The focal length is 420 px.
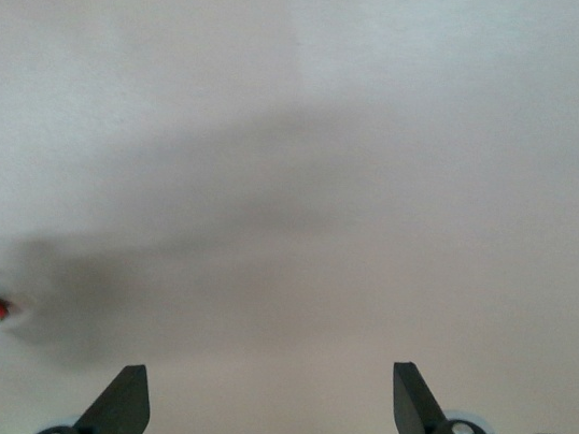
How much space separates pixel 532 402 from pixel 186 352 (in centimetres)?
50.1

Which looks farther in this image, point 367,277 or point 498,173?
point 367,277

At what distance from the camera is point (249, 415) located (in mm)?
654

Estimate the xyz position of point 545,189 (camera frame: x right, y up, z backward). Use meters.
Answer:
(0.295, 0.032, -0.471)

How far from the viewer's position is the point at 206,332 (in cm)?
61.2

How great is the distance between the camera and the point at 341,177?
1.651 ft

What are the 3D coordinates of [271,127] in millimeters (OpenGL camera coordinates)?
(-21, 106, -495)

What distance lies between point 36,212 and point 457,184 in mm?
560

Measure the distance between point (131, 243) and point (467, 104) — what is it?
18.18 inches

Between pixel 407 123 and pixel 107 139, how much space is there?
37.1cm

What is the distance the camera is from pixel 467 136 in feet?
1.52

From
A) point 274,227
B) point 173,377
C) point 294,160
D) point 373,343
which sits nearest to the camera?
point 294,160

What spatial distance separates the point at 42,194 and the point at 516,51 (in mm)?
610

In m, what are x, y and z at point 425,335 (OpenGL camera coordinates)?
(0.185, -0.161, -0.559)

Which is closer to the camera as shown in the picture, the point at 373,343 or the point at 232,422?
the point at 373,343

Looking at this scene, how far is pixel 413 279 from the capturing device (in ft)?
1.75

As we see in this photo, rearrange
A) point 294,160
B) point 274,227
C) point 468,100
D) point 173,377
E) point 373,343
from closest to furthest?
point 468,100, point 294,160, point 274,227, point 373,343, point 173,377

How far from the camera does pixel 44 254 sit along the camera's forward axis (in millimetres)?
604

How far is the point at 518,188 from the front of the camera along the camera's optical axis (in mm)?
475

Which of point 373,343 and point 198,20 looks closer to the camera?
point 198,20

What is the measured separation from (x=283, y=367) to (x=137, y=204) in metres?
0.31

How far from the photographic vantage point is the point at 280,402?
63.4 cm

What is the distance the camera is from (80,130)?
0.53m
